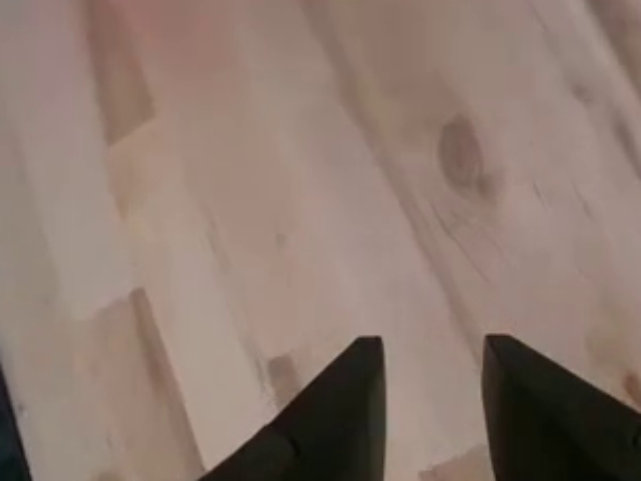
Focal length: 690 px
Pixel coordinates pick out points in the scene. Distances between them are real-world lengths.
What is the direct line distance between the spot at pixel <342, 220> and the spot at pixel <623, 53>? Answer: 12.3cm
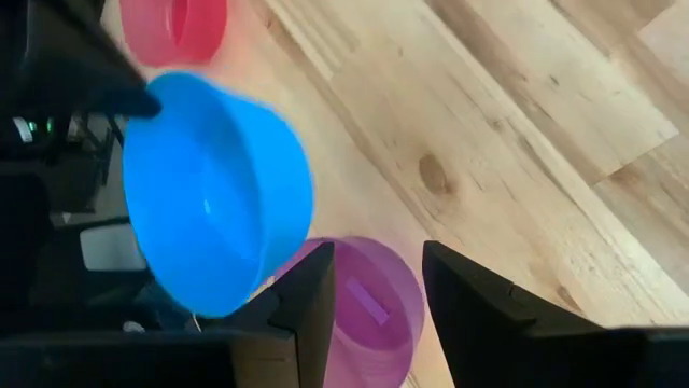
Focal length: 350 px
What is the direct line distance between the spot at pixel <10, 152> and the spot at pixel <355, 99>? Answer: 62.3cm
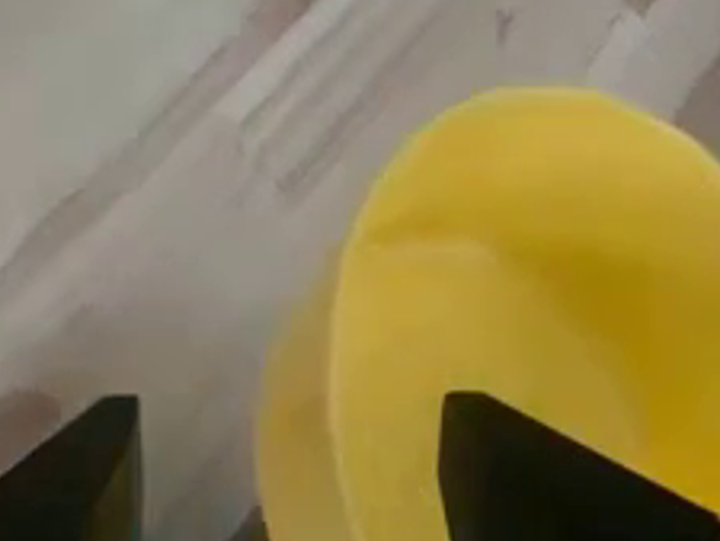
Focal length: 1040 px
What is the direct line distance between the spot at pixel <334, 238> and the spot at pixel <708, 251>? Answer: 13.2cm
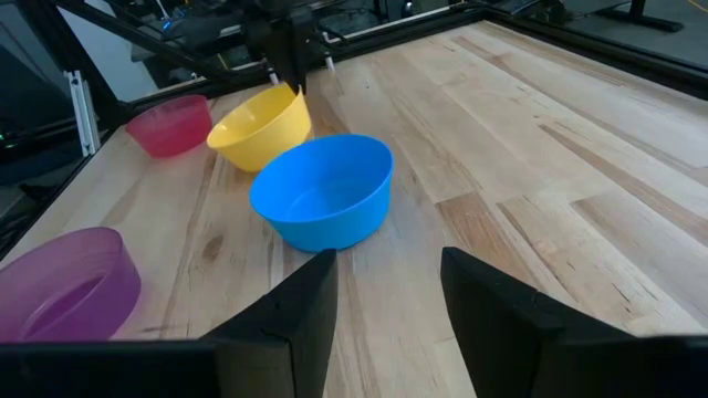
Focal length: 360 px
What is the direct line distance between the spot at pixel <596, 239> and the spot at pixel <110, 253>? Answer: 38.6cm
